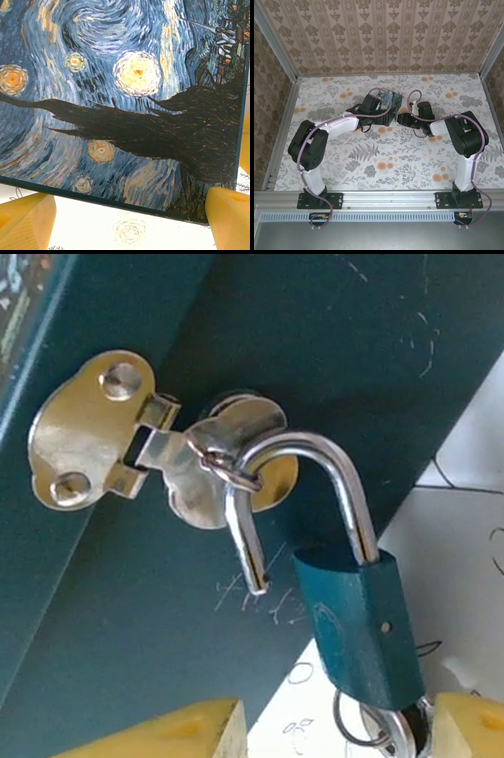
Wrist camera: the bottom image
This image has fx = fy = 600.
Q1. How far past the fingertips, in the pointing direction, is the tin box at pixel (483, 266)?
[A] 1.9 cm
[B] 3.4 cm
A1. B

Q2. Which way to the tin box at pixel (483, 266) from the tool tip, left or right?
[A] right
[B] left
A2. A

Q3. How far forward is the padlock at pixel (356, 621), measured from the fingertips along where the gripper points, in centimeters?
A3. 0.8 cm.

